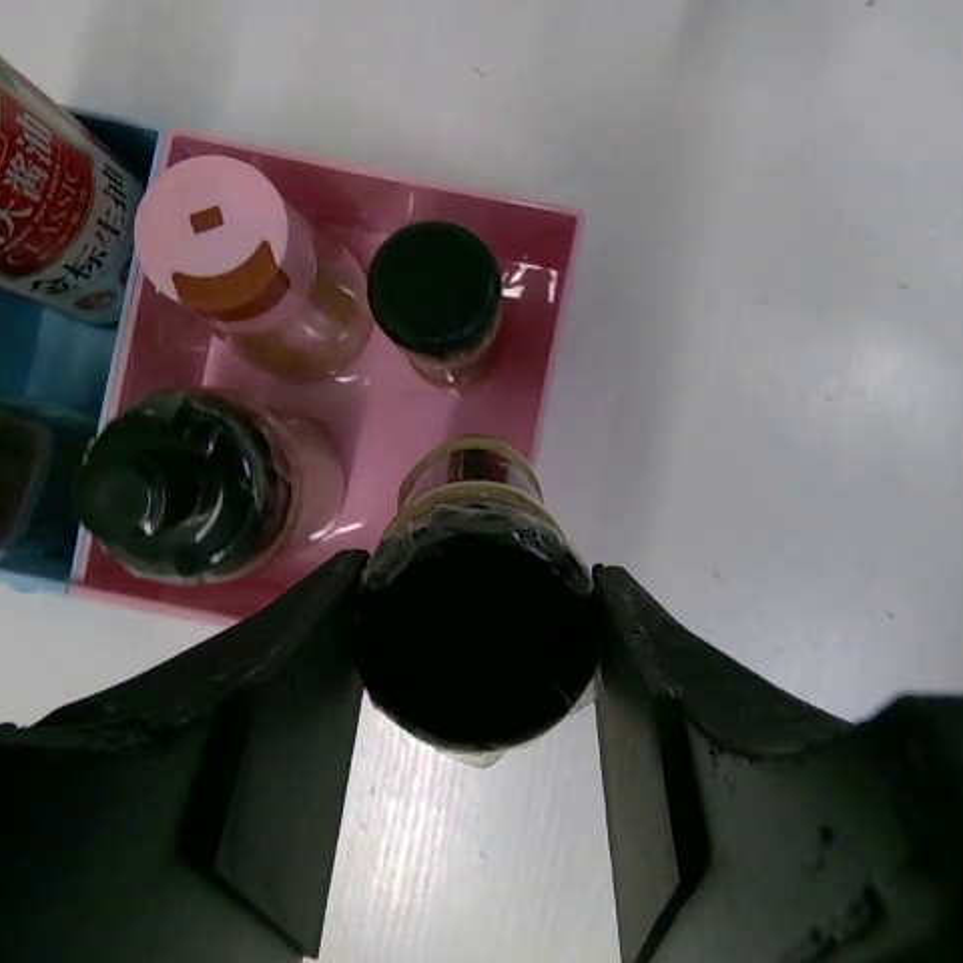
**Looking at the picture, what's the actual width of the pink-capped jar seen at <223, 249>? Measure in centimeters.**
Maybe 4.3 centimeters.

